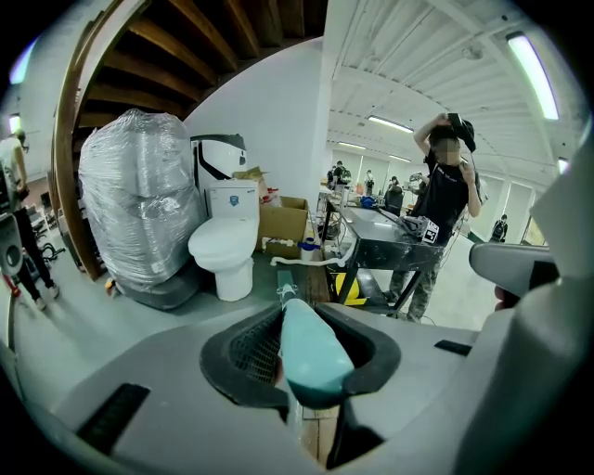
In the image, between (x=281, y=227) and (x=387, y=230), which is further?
(x=281, y=227)

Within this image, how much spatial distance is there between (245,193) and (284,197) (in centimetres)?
93.4

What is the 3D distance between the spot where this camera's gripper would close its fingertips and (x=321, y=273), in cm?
142.7

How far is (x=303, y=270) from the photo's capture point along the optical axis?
58.49 inches

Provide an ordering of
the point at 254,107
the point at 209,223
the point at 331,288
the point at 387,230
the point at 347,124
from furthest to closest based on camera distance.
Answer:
the point at 347,124 > the point at 254,107 > the point at 331,288 > the point at 209,223 > the point at 387,230

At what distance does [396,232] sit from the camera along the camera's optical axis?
2.707 feet

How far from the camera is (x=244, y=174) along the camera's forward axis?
1435mm

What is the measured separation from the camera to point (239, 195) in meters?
1.127

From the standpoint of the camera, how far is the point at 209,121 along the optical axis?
1.466 m

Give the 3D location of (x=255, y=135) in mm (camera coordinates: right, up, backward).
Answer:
(-544, 1338, -1616)

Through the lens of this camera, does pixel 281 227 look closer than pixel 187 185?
No

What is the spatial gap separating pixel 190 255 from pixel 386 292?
7.149ft

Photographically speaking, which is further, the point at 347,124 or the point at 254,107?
the point at 347,124

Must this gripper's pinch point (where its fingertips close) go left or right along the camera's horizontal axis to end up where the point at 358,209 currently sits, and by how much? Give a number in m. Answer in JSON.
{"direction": "right", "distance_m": 0.630}

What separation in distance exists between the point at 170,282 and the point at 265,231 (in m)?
1.027

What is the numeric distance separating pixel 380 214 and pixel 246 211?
1258 millimetres

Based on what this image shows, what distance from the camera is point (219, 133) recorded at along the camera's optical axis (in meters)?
1.549

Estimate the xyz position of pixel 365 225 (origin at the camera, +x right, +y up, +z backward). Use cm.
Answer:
(45.2, 6.5, -87.1)

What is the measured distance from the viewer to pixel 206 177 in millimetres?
1251

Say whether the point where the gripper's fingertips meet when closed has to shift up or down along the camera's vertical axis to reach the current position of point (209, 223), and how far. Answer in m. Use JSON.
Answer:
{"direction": "up", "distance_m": 0.153}

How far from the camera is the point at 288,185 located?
6.382 ft

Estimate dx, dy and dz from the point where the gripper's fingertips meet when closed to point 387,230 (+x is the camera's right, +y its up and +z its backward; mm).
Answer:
(591, 88, -725)

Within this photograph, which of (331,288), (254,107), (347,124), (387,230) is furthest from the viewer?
(347,124)

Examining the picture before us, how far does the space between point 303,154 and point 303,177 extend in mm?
325

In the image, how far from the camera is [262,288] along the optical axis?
120.8cm

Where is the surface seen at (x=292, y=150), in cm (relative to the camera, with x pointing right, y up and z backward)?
(-4.9, 116.5, -175.7)

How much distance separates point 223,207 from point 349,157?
7002 millimetres
